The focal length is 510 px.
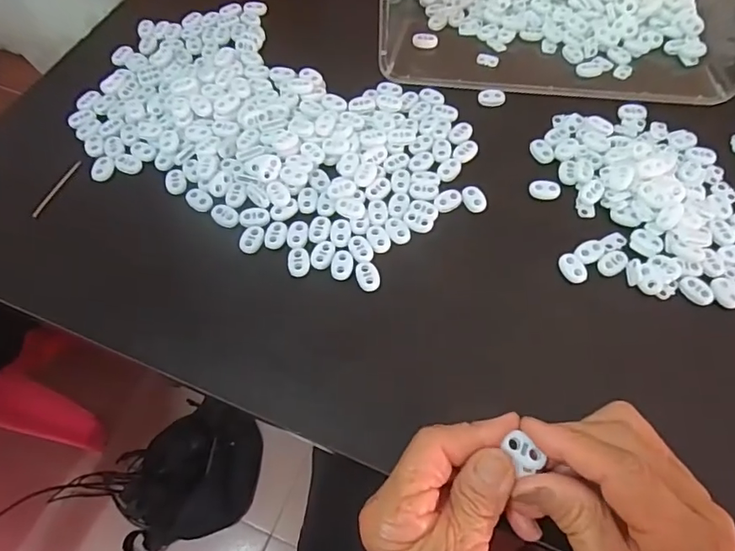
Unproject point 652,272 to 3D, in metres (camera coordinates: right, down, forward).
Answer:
(0.195, -0.002, 0.351)

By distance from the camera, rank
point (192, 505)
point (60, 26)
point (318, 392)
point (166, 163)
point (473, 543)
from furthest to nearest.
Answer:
point (192, 505) → point (60, 26) → point (166, 163) → point (318, 392) → point (473, 543)

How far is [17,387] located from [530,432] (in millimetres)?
915

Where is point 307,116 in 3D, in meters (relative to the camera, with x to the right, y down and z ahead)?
(-0.049, -0.130, 0.419)

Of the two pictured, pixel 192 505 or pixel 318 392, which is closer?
pixel 318 392

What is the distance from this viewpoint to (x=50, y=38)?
2.474 ft

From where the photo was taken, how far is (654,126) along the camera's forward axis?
16.63 inches

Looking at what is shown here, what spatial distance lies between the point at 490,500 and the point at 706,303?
224 millimetres

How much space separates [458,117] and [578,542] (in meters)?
0.325

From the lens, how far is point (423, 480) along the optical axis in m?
0.228

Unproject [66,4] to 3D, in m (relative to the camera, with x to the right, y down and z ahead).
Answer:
(-0.449, -0.404, 0.763)

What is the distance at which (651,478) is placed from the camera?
209mm

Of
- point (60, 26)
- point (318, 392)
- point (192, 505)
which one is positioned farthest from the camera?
point (192, 505)

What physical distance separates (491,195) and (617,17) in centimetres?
23.0

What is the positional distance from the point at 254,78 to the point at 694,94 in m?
0.377

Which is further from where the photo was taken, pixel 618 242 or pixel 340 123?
pixel 340 123

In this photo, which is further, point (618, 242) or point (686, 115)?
point (686, 115)

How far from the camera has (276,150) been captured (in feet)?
1.322

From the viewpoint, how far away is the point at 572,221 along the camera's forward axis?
0.383 m

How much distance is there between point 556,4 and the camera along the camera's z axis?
1.583 ft

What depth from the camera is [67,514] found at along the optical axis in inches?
40.31

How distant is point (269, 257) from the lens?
1.209ft

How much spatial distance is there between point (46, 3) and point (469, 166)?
692 millimetres
